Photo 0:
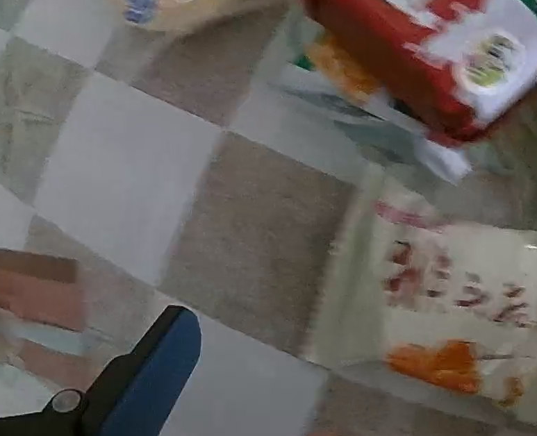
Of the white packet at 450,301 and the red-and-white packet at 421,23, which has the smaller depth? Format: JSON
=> {"value": "red-and-white packet"}
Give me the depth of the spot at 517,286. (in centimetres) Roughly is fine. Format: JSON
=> {"value_cm": 11}
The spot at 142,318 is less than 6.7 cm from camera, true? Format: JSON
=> {"value": false}
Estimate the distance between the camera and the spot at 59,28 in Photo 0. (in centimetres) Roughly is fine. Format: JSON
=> {"value_cm": 16}
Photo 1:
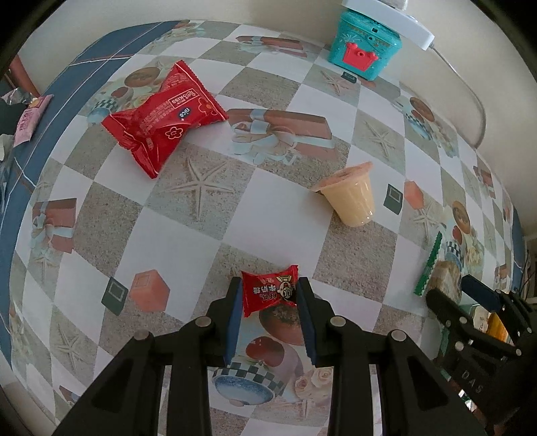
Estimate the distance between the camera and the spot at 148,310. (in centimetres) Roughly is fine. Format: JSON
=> {"value_cm": 12}
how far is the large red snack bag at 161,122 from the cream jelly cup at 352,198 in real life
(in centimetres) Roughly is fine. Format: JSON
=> {"value_cm": 13}
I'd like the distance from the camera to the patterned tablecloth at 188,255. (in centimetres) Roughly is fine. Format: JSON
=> {"value_cm": 13}
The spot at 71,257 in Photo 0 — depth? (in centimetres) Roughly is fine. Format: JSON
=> {"value_cm": 15}
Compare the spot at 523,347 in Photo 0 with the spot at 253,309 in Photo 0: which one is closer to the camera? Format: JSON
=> {"value": "spot at 523,347 in Photo 0"}
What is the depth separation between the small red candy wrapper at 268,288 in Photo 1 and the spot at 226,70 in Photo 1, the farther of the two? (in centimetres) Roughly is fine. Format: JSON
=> {"value_cm": 5}
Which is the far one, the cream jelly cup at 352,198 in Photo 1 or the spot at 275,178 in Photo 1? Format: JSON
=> {"value": "spot at 275,178 in Photo 1"}
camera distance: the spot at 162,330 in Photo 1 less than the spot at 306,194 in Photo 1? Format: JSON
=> {"value": true}
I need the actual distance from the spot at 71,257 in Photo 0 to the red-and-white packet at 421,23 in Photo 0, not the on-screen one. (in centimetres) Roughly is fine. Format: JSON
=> {"value_cm": 14}
